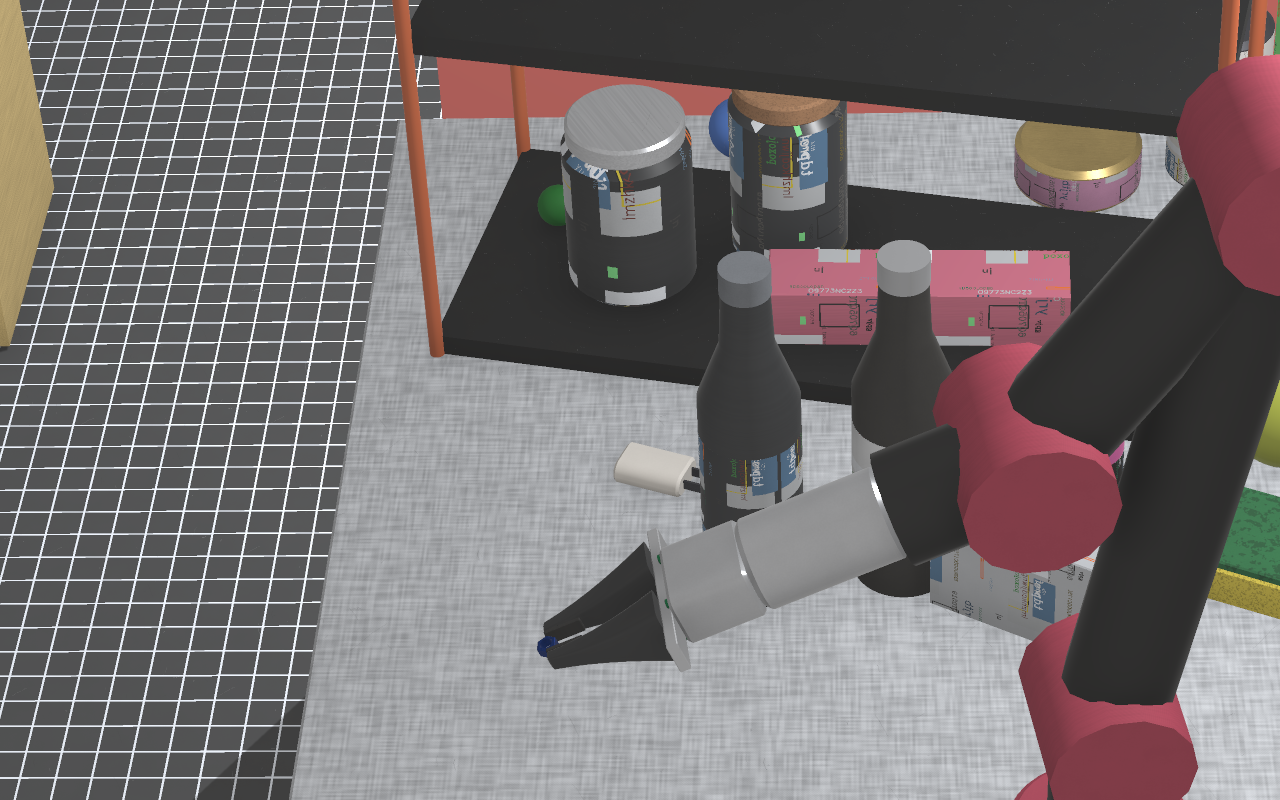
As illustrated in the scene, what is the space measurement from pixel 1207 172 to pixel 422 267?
2.425 feet

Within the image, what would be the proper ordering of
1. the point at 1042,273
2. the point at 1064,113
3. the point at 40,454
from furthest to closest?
the point at 40,454 > the point at 1042,273 > the point at 1064,113

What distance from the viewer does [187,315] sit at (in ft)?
11.251

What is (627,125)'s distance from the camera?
2245mm

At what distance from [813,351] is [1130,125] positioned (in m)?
0.299

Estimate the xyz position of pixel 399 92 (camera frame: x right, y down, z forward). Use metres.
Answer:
(-0.250, -0.320, 3.702)

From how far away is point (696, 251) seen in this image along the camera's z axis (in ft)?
7.698

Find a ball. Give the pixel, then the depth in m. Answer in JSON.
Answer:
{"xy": [552, 205], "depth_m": 2.356}

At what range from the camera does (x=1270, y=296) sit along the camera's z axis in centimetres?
165.0

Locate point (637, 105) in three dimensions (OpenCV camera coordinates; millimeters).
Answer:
(-2, -187, 2261)

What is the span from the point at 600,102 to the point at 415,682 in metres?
0.418

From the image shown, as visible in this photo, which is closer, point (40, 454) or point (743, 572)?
point (743, 572)

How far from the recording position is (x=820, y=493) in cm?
174.4

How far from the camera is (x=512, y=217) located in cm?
238.4

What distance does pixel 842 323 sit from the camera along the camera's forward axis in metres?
2.253

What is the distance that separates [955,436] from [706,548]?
13.7 cm

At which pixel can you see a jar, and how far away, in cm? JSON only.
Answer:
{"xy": [628, 195], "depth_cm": 223.9}

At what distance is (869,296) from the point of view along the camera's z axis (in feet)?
7.340

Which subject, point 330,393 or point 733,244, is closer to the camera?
point 733,244
